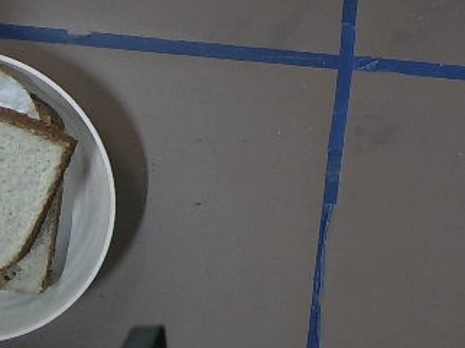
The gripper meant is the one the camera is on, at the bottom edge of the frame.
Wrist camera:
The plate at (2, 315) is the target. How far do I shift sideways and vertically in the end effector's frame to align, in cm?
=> You'd move 23 centimeters left and 13 centimeters down.
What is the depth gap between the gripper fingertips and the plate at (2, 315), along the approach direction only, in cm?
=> 29 centimeters.
